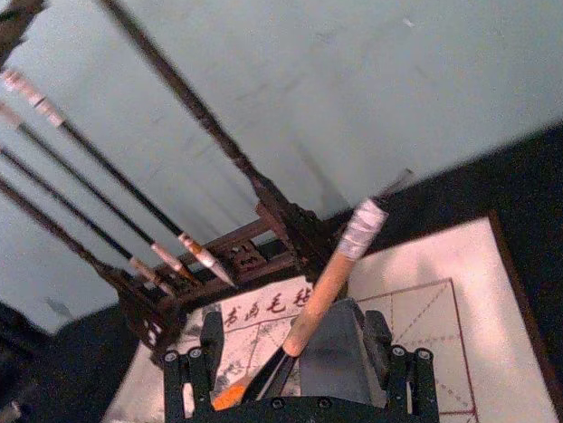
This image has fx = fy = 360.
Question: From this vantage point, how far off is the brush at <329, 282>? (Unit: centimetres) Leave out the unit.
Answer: 20.4

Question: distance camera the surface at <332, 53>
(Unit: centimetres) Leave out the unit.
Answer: 33.6

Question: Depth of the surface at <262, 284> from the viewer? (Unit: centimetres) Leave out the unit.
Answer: 44.1

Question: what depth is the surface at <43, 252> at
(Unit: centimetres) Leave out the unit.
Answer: 67.6

